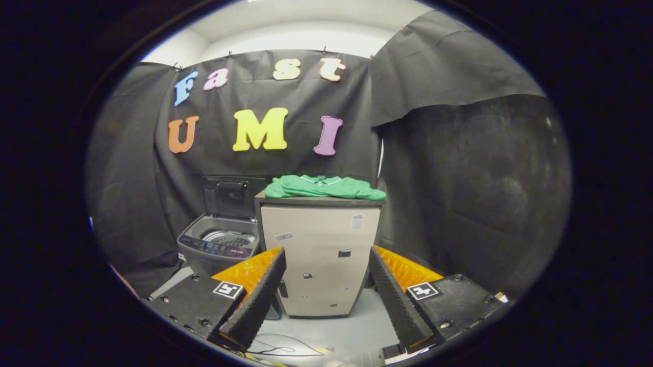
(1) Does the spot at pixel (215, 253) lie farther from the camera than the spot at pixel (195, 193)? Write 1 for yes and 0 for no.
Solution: 0
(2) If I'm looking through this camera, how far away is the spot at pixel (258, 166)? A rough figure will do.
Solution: Around 970 mm
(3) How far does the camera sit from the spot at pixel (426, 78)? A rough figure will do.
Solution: Around 408 mm
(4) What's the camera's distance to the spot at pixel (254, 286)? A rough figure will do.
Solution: Around 78 mm
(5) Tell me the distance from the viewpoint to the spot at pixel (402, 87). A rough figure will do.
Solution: Around 561 mm
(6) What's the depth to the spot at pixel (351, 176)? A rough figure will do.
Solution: Around 1072 mm
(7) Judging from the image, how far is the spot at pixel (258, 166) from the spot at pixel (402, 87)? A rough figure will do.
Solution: Around 958 mm
